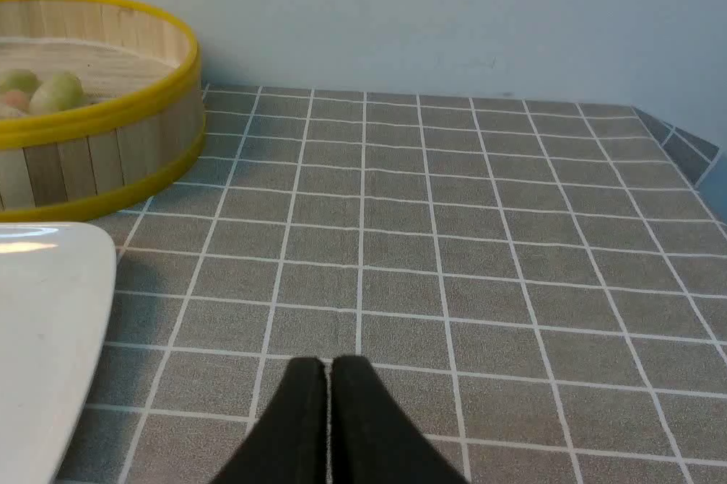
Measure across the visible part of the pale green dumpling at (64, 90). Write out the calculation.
True size ~ 3.3 cm
Edges: (32, 97), (82, 87)
Size in pixels = sqrt((82 - 32)**2 + (97 - 87)**2) = 51 px
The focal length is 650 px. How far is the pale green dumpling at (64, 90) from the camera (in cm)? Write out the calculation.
Depth = focal length * true size / size in pixels = 650 * 3.3 / 51 = 42.1 cm
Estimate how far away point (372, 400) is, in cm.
9.6
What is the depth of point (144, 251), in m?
0.386
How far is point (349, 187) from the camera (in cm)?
44.9
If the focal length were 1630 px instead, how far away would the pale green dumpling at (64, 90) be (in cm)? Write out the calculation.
Depth = focal length * true size / size in pixels = 1630 * 3.3 / 51 = 105.5 cm
